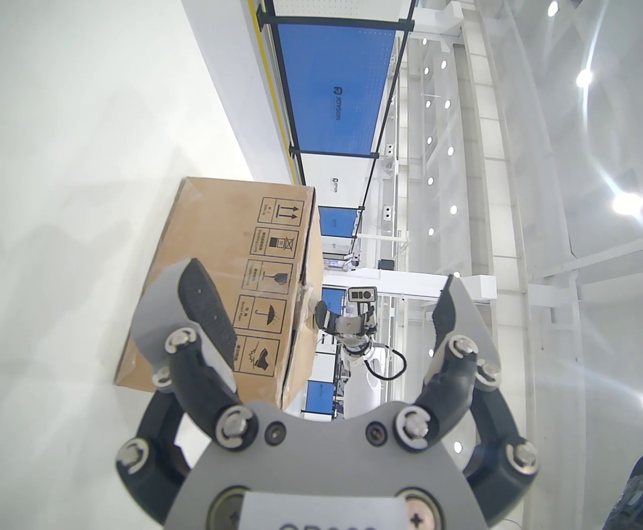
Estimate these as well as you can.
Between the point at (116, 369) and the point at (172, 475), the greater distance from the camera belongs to the point at (116, 369).
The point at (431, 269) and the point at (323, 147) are 4.35 metres apart.
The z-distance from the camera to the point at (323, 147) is 2.82 metres.
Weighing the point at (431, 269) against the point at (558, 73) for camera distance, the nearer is the point at (558, 73).
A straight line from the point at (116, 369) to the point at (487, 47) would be 7.83 metres long.
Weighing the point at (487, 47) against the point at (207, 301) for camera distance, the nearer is the point at (207, 301).
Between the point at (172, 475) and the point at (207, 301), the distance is 0.06 metres.
